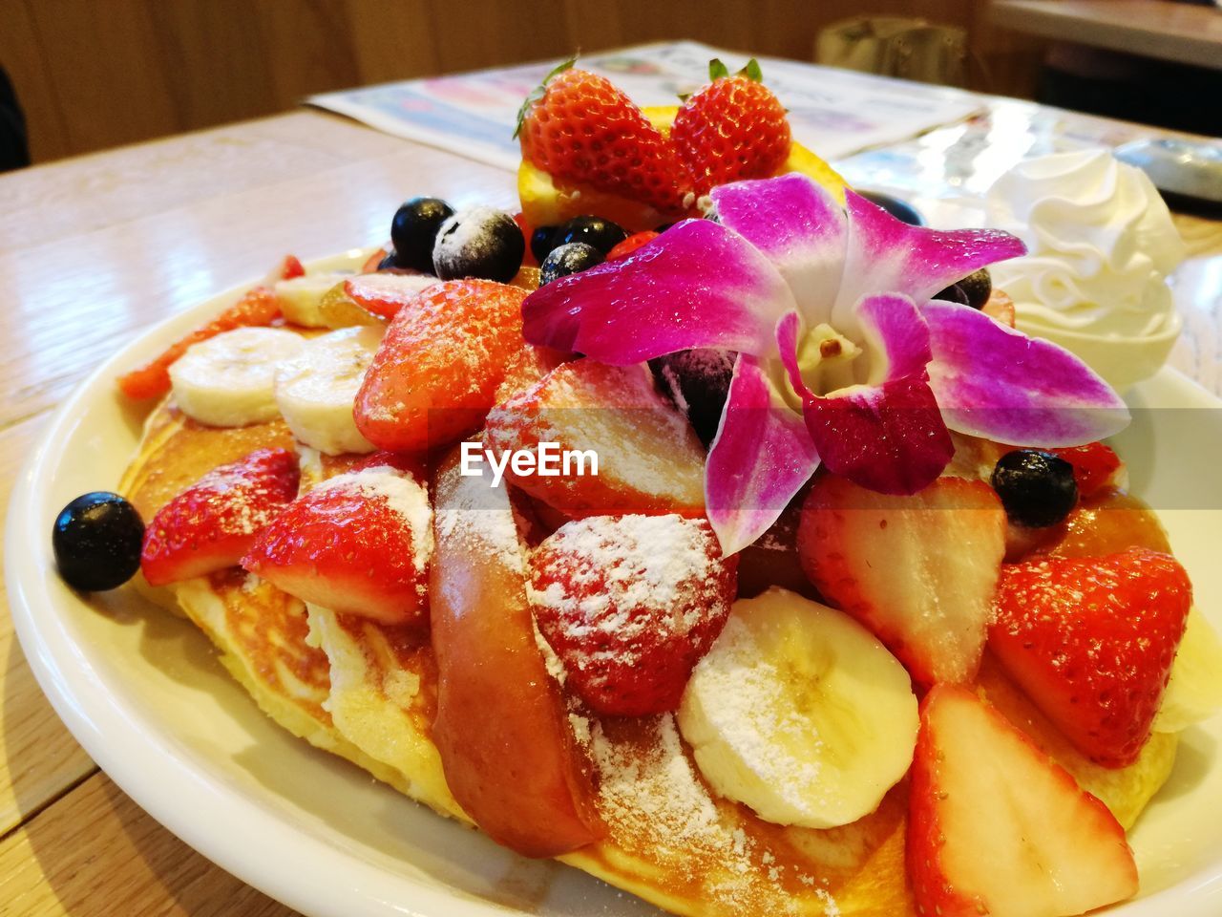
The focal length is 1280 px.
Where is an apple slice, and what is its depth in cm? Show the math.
Position in the image: (498, 684)
Edges: (451, 457), (539, 856)
Size in the image = √((539 − 451)² + (856 − 457)²) = 409 px
True size ≈ 5.3 cm
Depth = focal length × true size / size in the image = 1280 × 5.3 / 409 = 16.6 cm
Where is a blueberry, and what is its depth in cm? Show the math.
Position in the image: (98, 542)
Edges: (86, 590), (109, 493)
Size in the image = √((109 − 86)² + (590 − 493)²) = 100 px
True size ≈ 1.6 cm
Depth = focal length × true size / size in the image = 1280 × 1.6 / 100 = 20.5 cm
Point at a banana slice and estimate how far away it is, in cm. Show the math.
Position in the image: (801, 712)
Edges: (720, 636), (884, 793)
Size in the image = √((884 − 720)² + (793 − 636)²) = 227 px
True size ≈ 3.0 cm
Depth = focal length × true size / size in the image = 1280 × 3.0 / 227 = 16.9 cm
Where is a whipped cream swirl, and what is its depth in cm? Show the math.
Position in the image: (1086, 245)
Edges: (1021, 162), (1160, 334)
Size in the image = √((1160 − 1021)² + (334 − 162)²) = 221 px
True size ≈ 5.0 cm
Depth = focal length × true size / size in the image = 1280 × 5.0 / 221 = 29.0 cm
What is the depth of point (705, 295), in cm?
17.7
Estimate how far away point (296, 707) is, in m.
0.191
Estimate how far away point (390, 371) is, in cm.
19.4
